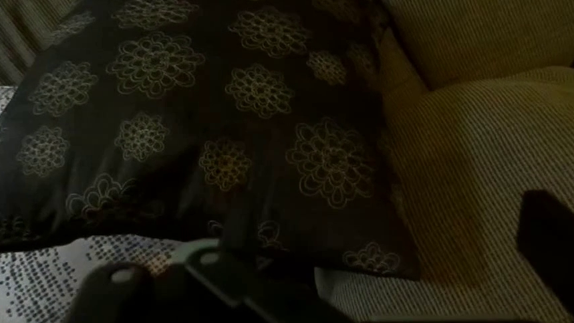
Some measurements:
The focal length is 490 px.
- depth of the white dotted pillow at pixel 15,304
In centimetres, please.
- 65.8 cm
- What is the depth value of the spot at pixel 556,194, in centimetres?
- 54.4 cm
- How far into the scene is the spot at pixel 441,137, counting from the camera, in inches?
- 26.4 in
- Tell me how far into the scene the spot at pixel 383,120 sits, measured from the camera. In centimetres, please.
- 59.0 cm
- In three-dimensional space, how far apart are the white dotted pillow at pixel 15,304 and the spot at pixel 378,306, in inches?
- 18.6 in
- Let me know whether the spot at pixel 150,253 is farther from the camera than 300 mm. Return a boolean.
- true
